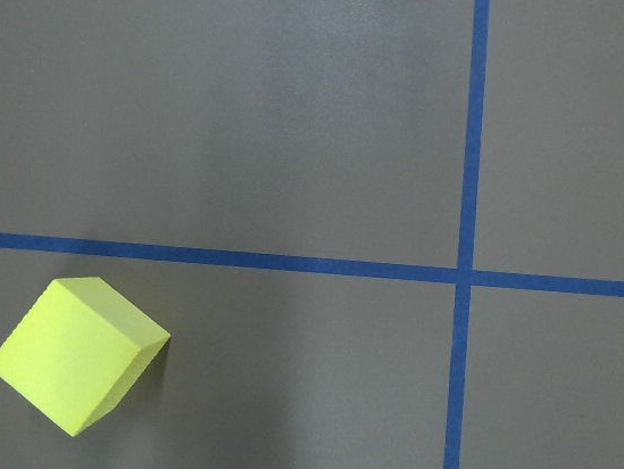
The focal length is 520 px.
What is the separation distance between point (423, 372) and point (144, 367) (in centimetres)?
18.0

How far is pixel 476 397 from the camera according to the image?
34.1cm

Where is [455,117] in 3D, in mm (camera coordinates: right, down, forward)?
(95, -77, 350)

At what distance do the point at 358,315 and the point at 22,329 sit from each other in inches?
7.80

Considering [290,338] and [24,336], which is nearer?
[24,336]

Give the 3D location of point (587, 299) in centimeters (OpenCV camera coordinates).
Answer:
(18.0, 4.3, 34.4)

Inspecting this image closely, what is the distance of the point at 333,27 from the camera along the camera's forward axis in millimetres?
353

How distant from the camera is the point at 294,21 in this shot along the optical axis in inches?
13.92

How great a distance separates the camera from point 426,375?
34.2cm

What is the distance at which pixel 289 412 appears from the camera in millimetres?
342

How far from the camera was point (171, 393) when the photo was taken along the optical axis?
0.343 meters

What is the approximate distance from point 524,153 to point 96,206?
0.287 metres

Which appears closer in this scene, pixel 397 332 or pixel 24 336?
pixel 24 336

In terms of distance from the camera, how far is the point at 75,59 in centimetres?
35.3

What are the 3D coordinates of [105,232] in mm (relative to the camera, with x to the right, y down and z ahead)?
(-138, -1, 348)

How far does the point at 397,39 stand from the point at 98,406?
0.958ft

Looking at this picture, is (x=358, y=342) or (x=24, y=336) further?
(x=358, y=342)

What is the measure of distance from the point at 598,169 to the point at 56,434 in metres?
0.397

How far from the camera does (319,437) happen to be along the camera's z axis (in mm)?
341

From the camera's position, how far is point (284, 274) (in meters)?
0.346

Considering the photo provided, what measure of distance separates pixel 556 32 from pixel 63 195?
1.139 ft
